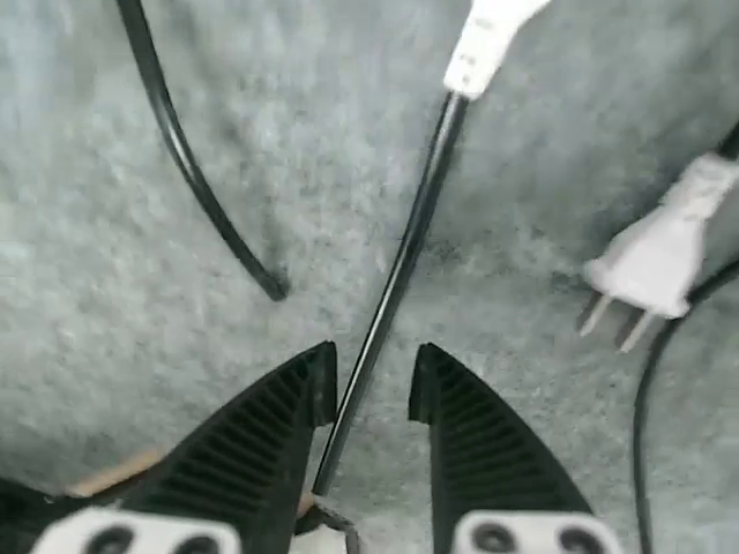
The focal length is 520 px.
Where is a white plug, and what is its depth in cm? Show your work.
Position in the image: (648, 270)
Endpoints: (635, 224), (691, 283)
Span in pixels = √((691 - 635)² + (283 - 224)²) = 81 px
Physical span ≈ 2.2 cm
Depth = focal length · physical span / span in pixels = 520 · 2.2 / 81 = 14.1 cm
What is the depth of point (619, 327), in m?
0.156
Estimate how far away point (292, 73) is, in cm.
12.4
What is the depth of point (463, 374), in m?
0.116
